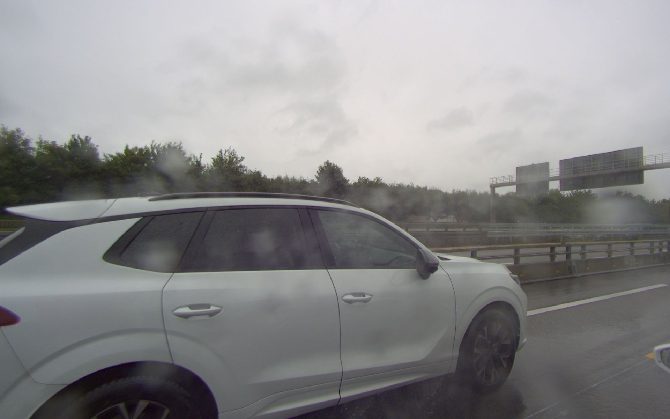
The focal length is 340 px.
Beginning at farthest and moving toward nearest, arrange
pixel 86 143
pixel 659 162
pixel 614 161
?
pixel 614 161
pixel 659 162
pixel 86 143

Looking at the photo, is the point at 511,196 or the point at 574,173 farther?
the point at 511,196

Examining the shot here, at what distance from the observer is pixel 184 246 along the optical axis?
6.79ft

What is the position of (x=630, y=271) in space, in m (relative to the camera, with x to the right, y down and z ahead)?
(8.94, 1.76, 10.51)

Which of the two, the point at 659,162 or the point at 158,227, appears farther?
the point at 659,162

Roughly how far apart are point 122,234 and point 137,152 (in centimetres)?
3675

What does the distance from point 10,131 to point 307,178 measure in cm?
2905

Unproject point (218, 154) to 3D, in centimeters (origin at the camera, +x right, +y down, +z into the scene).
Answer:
(-1330, -619, 3844)

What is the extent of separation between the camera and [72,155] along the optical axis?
30305 millimetres

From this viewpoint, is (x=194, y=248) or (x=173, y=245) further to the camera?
(x=194, y=248)

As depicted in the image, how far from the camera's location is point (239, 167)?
3900 cm

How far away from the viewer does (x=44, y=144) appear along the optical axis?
29.2 metres

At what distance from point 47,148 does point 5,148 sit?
2.63 meters

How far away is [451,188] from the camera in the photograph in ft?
187

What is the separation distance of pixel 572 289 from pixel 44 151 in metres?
40.9

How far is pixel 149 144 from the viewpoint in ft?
112

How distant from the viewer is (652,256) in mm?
11490

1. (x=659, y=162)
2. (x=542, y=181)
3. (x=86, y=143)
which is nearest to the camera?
(x=86, y=143)

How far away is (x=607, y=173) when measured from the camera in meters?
43.2

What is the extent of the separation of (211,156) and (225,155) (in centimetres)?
227

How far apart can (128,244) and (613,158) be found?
54.5 meters

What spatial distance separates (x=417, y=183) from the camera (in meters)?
60.3

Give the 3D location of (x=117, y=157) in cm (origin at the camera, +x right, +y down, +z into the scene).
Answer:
(-2104, -502, 3279)
